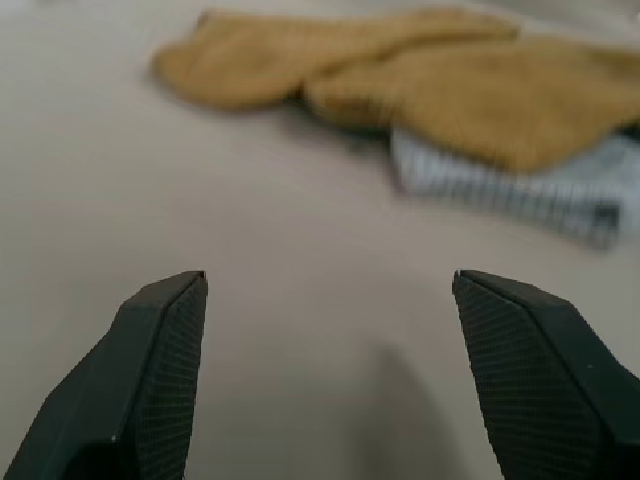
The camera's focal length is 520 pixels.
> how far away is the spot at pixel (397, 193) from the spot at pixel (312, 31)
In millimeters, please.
106mm
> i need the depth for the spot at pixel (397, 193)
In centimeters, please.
16.7cm
